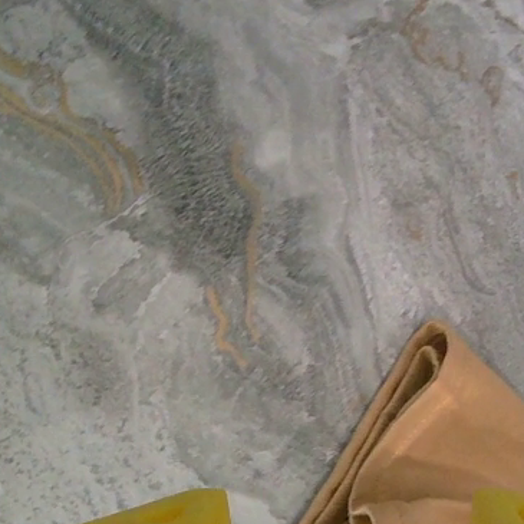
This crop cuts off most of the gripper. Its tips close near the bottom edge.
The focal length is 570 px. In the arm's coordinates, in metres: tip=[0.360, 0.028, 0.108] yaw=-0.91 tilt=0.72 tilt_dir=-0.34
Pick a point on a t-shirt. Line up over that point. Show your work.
T-shirt: at (450, 451)
Spot straight below the gripper: (165, 405)
Gap right in the image ≈ 0.113 m
Gap up in the image ≈ -0.035 m
Image right, in the arm's axes = (cos(yaw), sin(yaw)) = (cos(-0.91), sin(-0.91)) = (0.614, -0.790)
Image up, in the arm's axes = (-sin(yaw), cos(yaw)) = (0.790, 0.614)
Move = gap right · image right + gap up · image up = 0.113 · (0.614, -0.790) + (-0.035) · (0.790, 0.614) = (0.042, -0.111) m
Target = tip + move = (0.360, 0.028) + (0.042, -0.111) = (0.402, -0.083) m
Length of the move = √(0.042² + (-0.111)²) = 0.119 m
Lined up already (within 0.02 m)? 0.119 ≥ 0.02, so no
